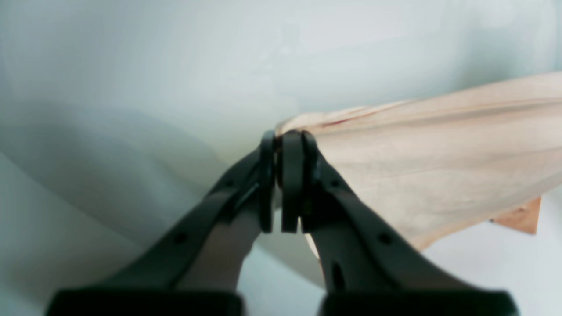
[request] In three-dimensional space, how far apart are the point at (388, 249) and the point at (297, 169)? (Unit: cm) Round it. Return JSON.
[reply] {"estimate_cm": 4}
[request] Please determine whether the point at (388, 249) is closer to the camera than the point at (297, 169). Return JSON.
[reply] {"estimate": true}
